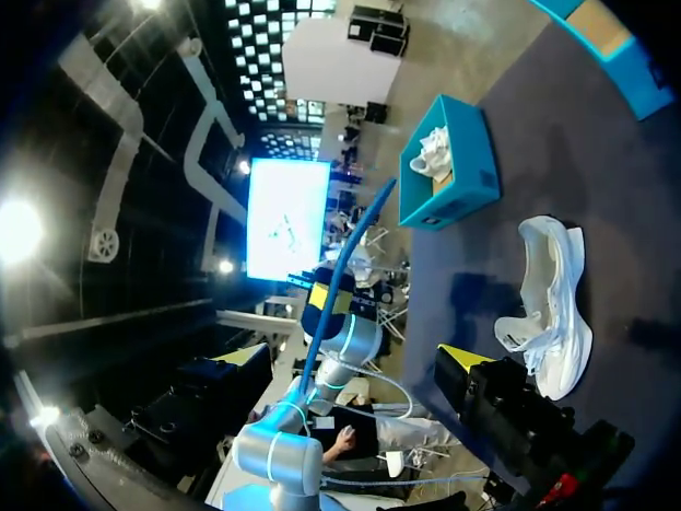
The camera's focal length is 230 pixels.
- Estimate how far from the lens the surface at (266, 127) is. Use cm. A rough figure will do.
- Estimated at 610 centimeters.
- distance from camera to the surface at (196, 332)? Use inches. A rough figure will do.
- I'd estimate 196 inches.
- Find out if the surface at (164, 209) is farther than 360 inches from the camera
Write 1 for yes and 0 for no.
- 0
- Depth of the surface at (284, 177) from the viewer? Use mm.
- I'd estimate 1720 millimeters.
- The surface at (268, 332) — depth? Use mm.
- I'd estimate 6095 millimeters.
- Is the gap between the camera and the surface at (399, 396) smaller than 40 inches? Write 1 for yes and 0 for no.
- 0
